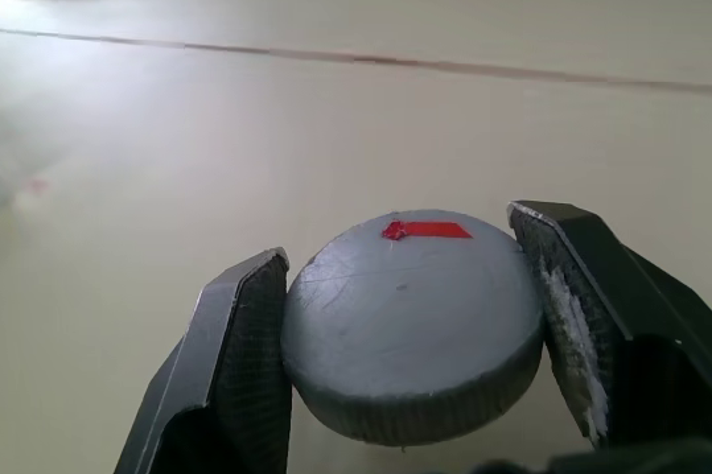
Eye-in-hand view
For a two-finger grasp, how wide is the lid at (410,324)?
4.2 centimeters
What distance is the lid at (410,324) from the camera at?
8.2 centimeters
